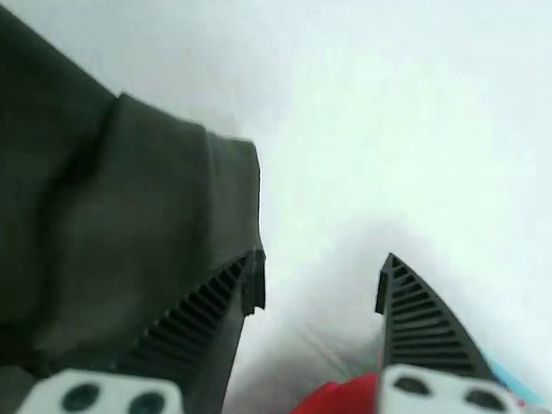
Could you estimate how much farther point (537, 318) is from the camera than point (289, 211)? In centimeters, please.
=> Approximately 3.5 centimetres
Which one's nearer, point (17, 269) or point (521, 241)?
=> Point (17, 269)
Point (313, 212) — depth? In centimeters, please.
=> Approximately 21.3 centimetres
